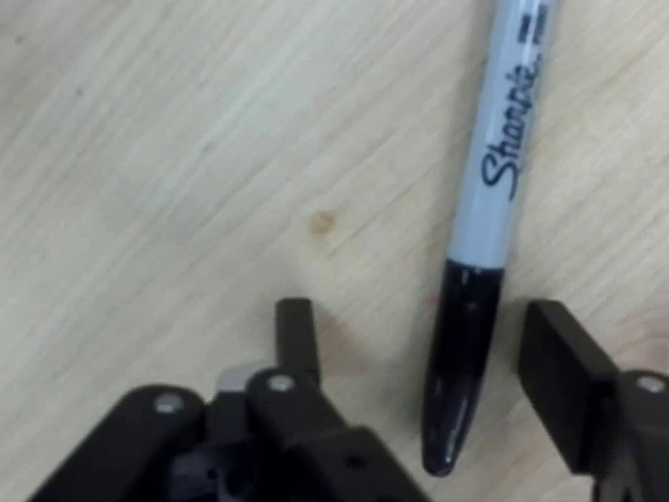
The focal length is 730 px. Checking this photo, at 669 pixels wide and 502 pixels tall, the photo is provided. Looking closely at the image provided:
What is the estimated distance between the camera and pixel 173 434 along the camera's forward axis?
107mm

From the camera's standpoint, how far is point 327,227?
16.5 cm

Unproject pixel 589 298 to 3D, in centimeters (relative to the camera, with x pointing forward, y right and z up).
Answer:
(17.3, 5.8, -1.1)

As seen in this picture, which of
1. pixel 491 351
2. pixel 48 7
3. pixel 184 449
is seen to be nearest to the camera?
pixel 184 449

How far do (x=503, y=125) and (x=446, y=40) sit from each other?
2.3 cm

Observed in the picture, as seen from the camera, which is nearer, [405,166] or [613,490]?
[613,490]

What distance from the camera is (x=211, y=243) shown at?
0.538ft

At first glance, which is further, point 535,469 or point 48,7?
point 535,469

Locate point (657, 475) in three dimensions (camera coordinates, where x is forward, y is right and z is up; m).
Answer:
(0.096, 0.041, -0.029)

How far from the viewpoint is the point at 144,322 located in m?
0.167

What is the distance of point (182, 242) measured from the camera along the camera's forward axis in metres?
0.163

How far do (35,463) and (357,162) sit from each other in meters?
0.105

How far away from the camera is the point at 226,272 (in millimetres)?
165

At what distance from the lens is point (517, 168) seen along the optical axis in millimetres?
154

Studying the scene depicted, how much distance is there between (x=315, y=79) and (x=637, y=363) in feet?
0.328

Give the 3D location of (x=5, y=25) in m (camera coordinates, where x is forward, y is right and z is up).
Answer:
(0.151, -0.069, 0.047)

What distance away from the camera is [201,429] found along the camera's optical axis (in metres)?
0.115

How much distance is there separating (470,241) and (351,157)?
32 mm

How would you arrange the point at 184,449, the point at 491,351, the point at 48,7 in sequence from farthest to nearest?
1. the point at 491,351
2. the point at 48,7
3. the point at 184,449

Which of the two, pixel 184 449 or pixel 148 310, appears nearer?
pixel 184 449

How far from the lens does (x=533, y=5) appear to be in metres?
0.147

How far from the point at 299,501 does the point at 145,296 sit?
0.080 meters

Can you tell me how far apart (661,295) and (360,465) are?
108mm
